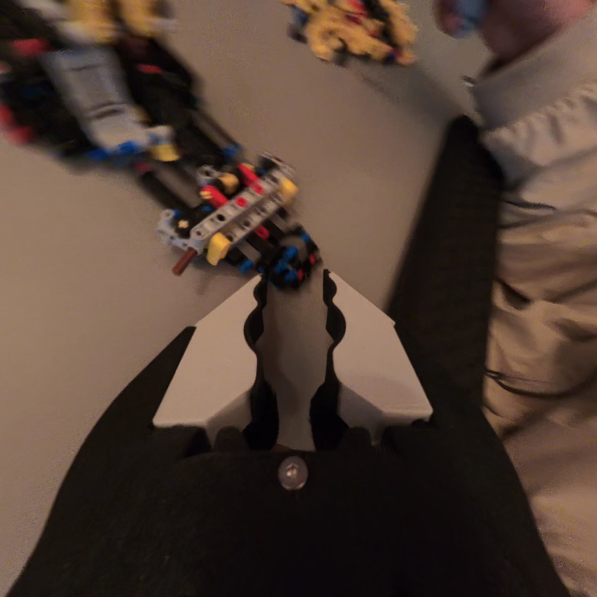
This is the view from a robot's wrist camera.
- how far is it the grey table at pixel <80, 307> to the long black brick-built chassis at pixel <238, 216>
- A straight line from the grey table at pixel <80, 307> to the long black brick-built chassis at pixel <238, 216> would be 8.8 cm long.
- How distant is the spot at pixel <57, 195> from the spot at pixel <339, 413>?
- The Euclidean distance from the spot at pixel <339, 413> to the spot at pixel <57, 195> measures 16.9 cm.
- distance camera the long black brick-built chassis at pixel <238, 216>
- From the lens, the long black brick-built chassis at pixel <238, 216> is about 13.5 cm away.
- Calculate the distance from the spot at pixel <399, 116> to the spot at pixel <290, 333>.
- The actual distance between the spot at pixel <399, 116> and the spot at pixel <290, 333> is close to 29.3 cm.
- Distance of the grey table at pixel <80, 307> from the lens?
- The camera is separated from the grey table at pixel <80, 307> by 11.9 cm.
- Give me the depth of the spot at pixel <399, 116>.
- The camera sees the spot at pixel <399, 116> at a depth of 28.9 cm.
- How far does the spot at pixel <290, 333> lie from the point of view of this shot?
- The estimated depth of the spot at pixel <290, 333> from the camera is 16.1 cm.
